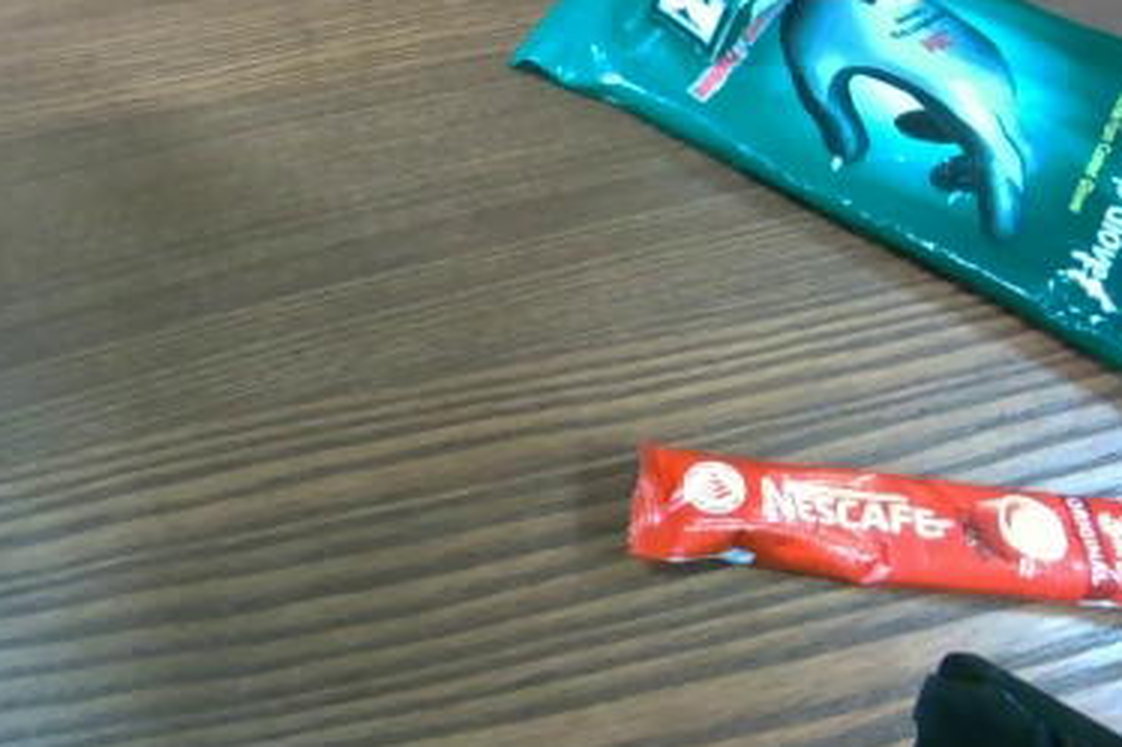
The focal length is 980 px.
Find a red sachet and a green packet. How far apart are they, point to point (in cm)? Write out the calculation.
Red sachet: pixel (931, 523), depth ~ 24.8 cm
Green packet: pixel (1021, 160), depth ~ 30.4 cm
Difference across the image ~ 12.0 cm
Depth difference = 30.4 - 24.8 = 5.6 cm
Straight-line distance = sqrt(difference across the image**2 + depth difference**2) = sqrt(12.0**2 + 5.6**2) = 13.2 cm
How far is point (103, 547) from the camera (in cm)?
24.8
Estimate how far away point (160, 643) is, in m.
0.24
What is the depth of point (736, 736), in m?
0.23
